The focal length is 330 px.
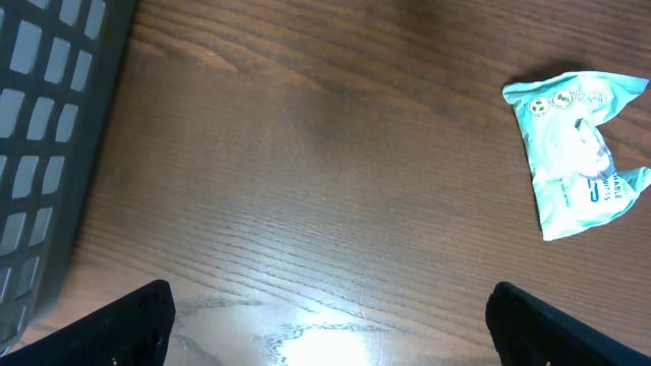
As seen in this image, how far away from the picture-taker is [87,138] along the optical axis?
246 mm

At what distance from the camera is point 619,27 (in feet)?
0.864

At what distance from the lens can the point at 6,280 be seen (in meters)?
0.205

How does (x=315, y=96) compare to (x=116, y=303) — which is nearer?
(x=116, y=303)

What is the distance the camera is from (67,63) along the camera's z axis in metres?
0.202

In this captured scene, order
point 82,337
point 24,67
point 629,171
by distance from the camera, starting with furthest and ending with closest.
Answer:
point 629,171
point 24,67
point 82,337

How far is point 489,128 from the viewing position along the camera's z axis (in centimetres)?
26.7

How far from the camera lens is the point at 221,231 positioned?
0.273m

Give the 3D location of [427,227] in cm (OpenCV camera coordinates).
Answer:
(8.2, 3.6, 27.1)

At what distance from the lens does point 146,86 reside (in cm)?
26.8

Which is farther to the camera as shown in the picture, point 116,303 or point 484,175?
point 484,175

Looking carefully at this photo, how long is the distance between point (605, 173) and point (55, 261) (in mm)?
436

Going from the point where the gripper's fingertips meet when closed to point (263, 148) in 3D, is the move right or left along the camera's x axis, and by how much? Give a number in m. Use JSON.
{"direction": "left", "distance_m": 0.051}

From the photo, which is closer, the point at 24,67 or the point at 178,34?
the point at 24,67

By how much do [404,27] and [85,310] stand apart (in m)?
0.355

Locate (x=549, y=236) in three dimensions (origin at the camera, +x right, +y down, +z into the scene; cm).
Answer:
(18.3, 4.3, 27.0)

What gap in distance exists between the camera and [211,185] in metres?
0.271

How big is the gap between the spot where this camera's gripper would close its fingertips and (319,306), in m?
0.192

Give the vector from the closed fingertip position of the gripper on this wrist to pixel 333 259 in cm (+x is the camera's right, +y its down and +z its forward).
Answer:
(0.5, 2.9, 17.8)

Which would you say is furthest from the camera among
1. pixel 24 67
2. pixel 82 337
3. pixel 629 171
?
pixel 629 171

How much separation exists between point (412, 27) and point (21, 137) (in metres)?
0.272

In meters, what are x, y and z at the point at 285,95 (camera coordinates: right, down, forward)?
(-0.034, -0.072, 0.267)

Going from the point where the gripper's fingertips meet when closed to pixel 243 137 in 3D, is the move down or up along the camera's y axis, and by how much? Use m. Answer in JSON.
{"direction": "up", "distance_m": 0.071}

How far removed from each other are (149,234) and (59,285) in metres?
0.084

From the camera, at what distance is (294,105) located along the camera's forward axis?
0.878ft

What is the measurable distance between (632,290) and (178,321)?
14.96 inches

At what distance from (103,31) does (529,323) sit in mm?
288
